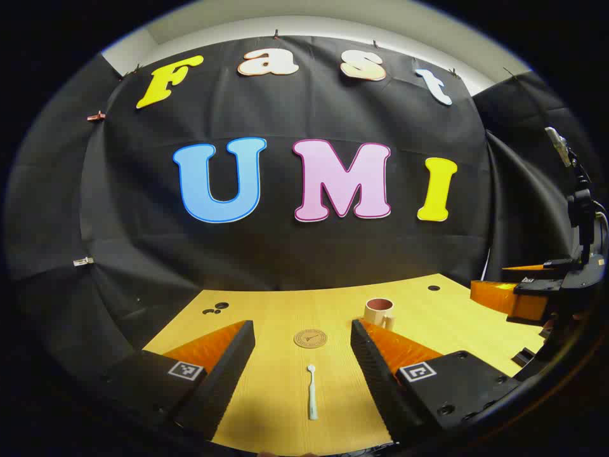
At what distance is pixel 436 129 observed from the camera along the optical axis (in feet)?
2.10

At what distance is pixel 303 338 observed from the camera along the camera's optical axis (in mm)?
464

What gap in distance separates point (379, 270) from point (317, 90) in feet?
2.73

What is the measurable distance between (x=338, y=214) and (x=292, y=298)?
1.256ft

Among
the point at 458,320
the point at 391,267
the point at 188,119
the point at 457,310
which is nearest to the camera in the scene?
the point at 458,320

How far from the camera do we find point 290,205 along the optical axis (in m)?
0.68

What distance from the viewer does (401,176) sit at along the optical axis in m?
0.69

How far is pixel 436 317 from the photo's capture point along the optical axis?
0.48m

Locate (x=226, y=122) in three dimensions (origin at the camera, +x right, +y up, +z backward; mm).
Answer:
(-270, 420, -583)

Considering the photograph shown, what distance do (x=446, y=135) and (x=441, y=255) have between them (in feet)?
2.05

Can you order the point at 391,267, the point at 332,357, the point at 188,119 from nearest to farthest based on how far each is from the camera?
1. the point at 332,357
2. the point at 188,119
3. the point at 391,267

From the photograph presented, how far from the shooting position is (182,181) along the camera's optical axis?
59.8 cm

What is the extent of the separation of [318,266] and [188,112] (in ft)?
2.76

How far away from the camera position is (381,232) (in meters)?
0.73

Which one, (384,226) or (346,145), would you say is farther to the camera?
(384,226)

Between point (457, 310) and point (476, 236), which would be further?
point (476, 236)

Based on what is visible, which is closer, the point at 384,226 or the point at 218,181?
the point at 218,181

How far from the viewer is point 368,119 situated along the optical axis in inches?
24.60

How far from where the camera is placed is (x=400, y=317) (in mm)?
514

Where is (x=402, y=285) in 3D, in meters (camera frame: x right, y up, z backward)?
(0.404, -0.266, -0.737)

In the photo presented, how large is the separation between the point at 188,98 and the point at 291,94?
40.3 centimetres

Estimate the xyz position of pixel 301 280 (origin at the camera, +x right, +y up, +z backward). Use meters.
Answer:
(-0.013, -0.225, -0.757)

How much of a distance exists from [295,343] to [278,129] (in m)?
0.73
